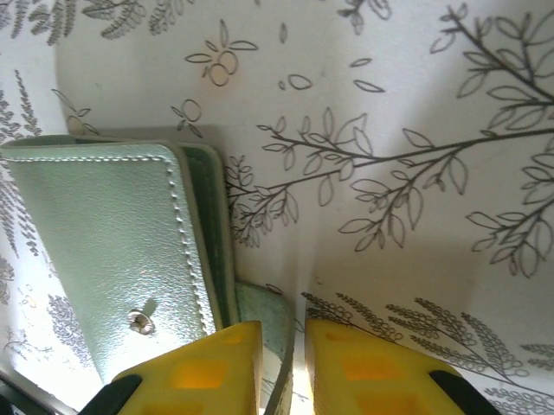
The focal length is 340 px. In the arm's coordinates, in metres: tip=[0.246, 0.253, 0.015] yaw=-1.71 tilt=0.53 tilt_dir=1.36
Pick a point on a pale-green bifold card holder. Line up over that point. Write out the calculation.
Pale-green bifold card holder: at (130, 215)
Where the gripper would land: (284, 334)
Gap right in the picture ≈ -0.036 m
Gap up in the picture ≈ 0.035 m
Picture right, in the arm's axes = (cos(yaw), sin(yaw)) = (cos(-1.71), sin(-1.71)) = (-0.139, -0.990)
Picture up, in the arm's axes = (-sin(yaw), cos(yaw)) = (0.990, -0.139)
Move = gap right × picture right + gap up × picture up = -0.036 × (-0.139, -0.990) + 0.035 × (0.990, -0.139) = (0.040, 0.031) m
Target = tip + move = (0.246, 0.253) + (0.040, 0.031) = (0.286, 0.284) m
Distance to move = √(0.040² + 0.031²) = 0.051 m
Lined up to begin with (within 0.02 m)? 0.051 ≥ 0.02, so no
